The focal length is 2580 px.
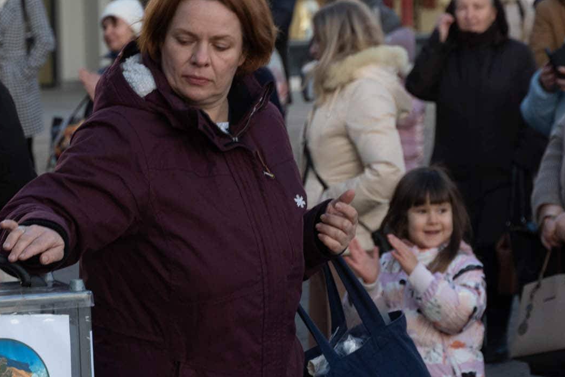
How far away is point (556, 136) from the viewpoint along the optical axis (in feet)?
30.1

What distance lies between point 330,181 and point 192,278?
576 cm

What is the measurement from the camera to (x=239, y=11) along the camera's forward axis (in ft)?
17.1

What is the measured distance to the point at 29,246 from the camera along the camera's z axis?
461 centimetres

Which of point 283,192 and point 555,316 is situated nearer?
point 283,192

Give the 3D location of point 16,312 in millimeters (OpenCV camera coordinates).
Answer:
(-470, 218, 4562)

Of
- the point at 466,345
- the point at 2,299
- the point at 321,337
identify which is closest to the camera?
the point at 2,299

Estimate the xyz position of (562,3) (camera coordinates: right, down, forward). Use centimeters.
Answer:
(154, -102, 1421)

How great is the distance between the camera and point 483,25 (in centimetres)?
1237

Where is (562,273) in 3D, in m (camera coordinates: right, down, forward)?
(0.92, 0.28, 8.49)

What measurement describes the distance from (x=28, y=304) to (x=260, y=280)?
2.20 ft

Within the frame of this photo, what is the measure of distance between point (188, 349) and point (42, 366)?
511 mm

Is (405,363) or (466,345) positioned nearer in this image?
(405,363)

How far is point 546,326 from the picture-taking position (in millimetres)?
8395

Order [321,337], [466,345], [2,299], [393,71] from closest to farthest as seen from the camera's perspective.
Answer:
[2,299]
[321,337]
[466,345]
[393,71]

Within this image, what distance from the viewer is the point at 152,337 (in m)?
5.05

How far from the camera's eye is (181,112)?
5019mm

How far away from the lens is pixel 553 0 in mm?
14348

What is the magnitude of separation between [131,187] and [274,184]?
0.38 metres

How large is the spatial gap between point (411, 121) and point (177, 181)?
23.6 ft

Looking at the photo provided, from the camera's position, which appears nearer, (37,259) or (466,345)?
(37,259)

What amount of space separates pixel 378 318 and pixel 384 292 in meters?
2.94

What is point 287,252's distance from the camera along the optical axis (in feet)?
17.0
